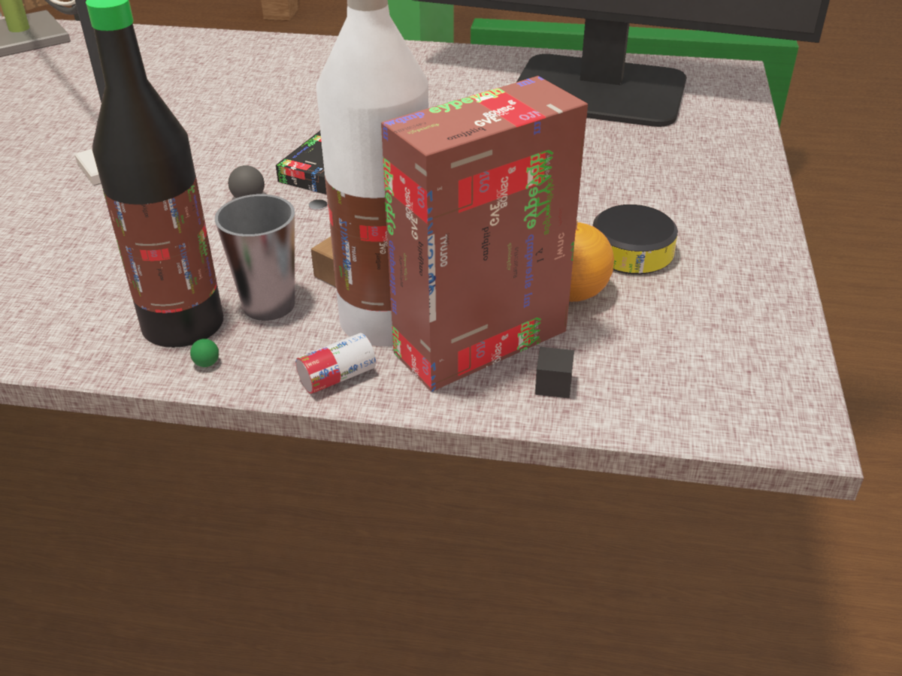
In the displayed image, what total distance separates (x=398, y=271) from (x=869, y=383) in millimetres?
1478

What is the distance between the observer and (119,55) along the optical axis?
703 mm

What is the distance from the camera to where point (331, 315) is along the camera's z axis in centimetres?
88.8

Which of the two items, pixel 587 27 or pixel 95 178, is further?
pixel 587 27

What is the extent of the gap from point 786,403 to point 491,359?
25.2 centimetres

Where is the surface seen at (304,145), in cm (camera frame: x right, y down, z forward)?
(-17.1, -22.6, 110.2)

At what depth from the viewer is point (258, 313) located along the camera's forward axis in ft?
2.875

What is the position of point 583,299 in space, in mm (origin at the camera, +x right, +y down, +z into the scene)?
(125, -36, 883)

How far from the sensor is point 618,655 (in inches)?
57.07

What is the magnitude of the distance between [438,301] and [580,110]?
18.5cm

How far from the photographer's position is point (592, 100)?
1224mm

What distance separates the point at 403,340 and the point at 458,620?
2.690 feet

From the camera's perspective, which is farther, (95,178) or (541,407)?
(95,178)

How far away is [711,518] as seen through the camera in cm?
165.8

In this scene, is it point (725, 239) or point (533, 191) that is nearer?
point (533, 191)

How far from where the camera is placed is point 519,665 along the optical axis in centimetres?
143.7

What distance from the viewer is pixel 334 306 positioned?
2.948 ft
